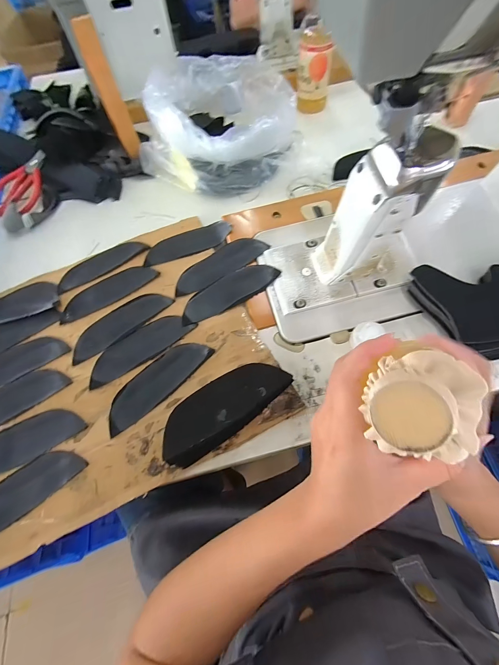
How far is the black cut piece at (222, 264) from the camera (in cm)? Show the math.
Opposite edges: (175, 294), (266, 243)
Actual size ≈ 15.3 cm
Size in pixels = √((266 - 175)² + (294 - 243)²) = 104 px
Focal length ≈ 280 px
Depth = focal length · actual size / size in pixels = 280 · 15.3 / 104 = 41.2 cm
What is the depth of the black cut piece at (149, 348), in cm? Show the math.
Opposite edges: (90, 388), (195, 325)
Actual size ≈ 16.1 cm
Size in pixels = √((195 - 90)² + (388 - 325)²) = 122 px
Depth = focal length · actual size / size in pixels = 280 · 16.1 / 122 = 37.0 cm
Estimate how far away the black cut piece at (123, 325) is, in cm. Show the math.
Opposite edges: (72, 362), (170, 298)
Actual size ≈ 16.0 cm
Size in pixels = √((170 - 72)² + (362 - 298)²) = 117 px
Depth = focal length · actual size / size in pixels = 280 · 16.0 / 117 = 38.3 cm
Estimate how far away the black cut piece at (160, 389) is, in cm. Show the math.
Opposite edges: (109, 433), (213, 349)
Actual size ≈ 16.5 cm
Size in pixels = √((213 - 109)² + (433 - 349)²) = 134 px
Depth = focal length · actual size / size in pixels = 280 · 16.5 / 134 = 34.5 cm
